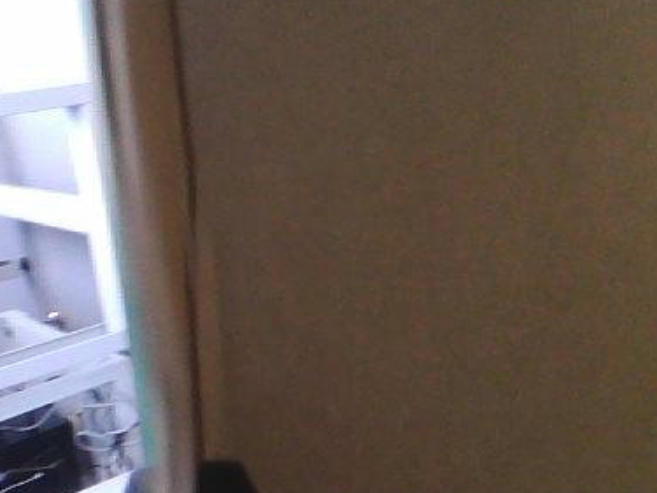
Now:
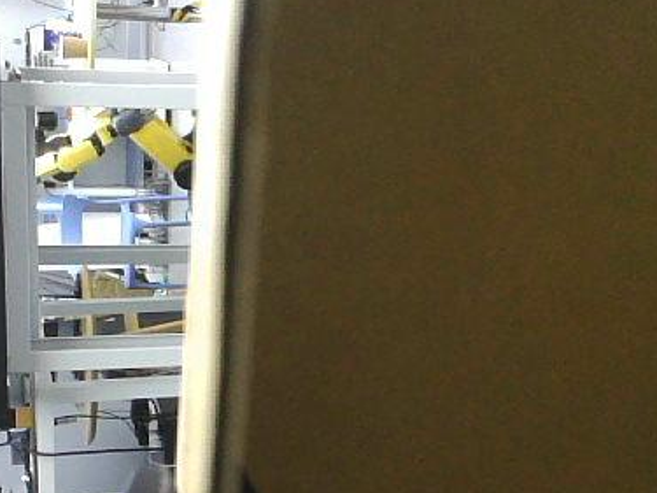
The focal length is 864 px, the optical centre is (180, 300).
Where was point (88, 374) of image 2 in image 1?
out of view
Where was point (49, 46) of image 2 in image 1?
out of view
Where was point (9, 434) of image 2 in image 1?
out of view
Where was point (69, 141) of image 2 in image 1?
out of view
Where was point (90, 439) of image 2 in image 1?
out of view
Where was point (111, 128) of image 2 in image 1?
out of view
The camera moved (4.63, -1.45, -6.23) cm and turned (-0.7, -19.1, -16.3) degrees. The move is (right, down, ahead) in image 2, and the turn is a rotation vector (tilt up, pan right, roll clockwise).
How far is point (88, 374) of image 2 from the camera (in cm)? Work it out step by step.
Match in image 1: out of view, so can't triangulate
Estimated depth ≈ 217.3 cm
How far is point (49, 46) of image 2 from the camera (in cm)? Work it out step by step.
Match in image 1: out of view, so can't triangulate
Estimated depth ≈ 330.9 cm
